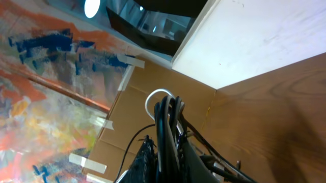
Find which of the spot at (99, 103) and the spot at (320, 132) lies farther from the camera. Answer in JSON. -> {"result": "spot at (99, 103)"}
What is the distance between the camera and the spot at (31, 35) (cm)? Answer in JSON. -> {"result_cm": 105.0}
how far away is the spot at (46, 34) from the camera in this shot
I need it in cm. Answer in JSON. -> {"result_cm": 106.4}
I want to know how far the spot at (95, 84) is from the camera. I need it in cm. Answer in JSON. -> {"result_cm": 105.9}
